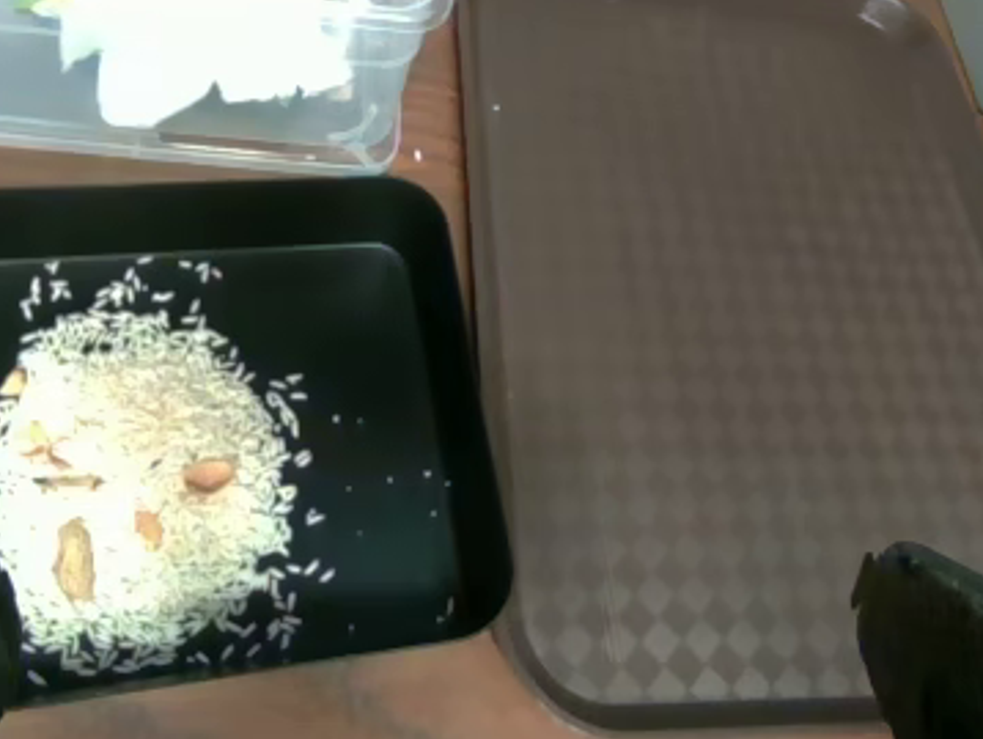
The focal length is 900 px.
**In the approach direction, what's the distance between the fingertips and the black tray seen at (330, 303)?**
Roughly 27.3 centimeters ahead of the tips.

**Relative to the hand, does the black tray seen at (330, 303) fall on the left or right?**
Looks like left.

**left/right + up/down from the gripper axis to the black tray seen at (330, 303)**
Go 4.4 centimeters to the left and 10.8 centimeters down.

